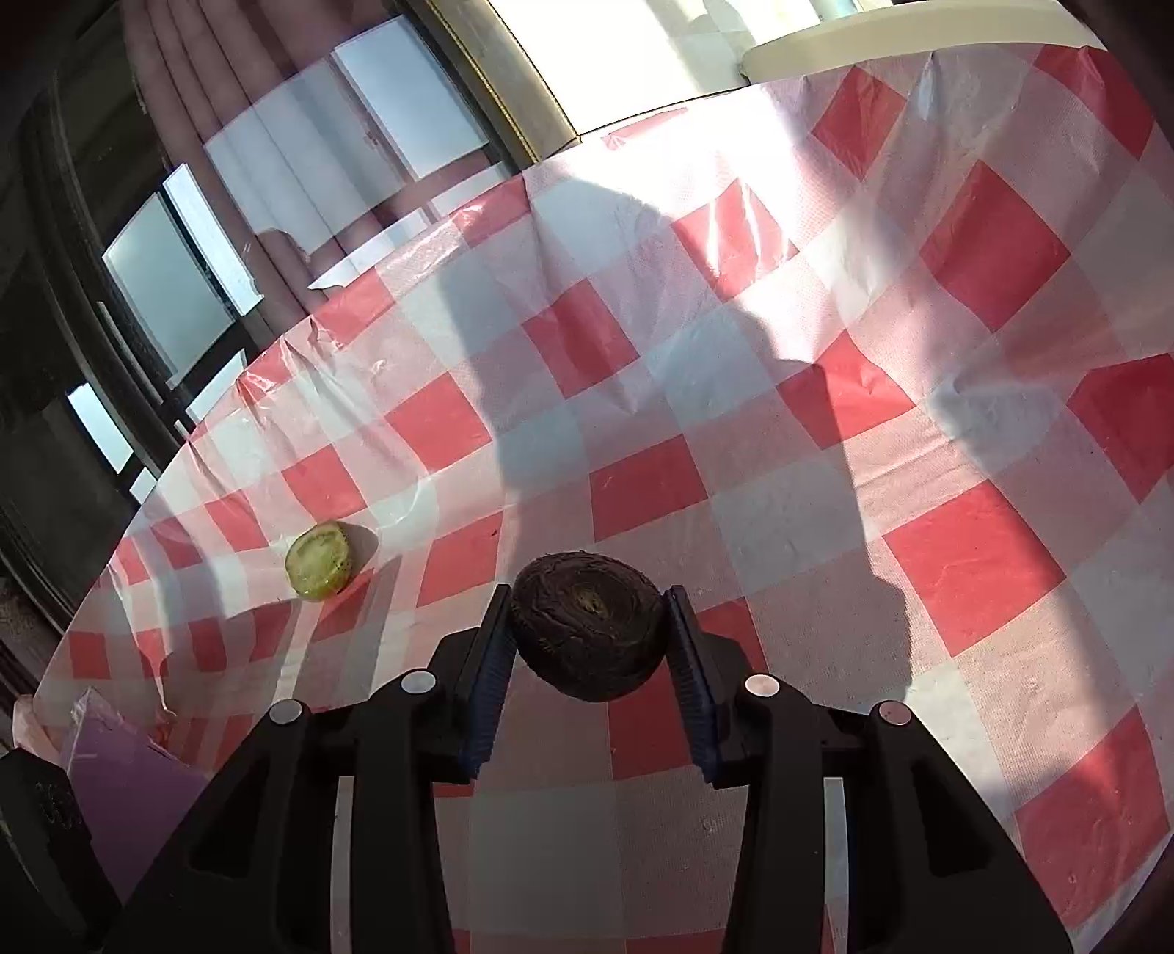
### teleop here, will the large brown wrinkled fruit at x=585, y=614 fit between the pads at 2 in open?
yes

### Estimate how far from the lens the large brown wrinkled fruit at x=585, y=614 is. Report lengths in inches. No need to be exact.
4

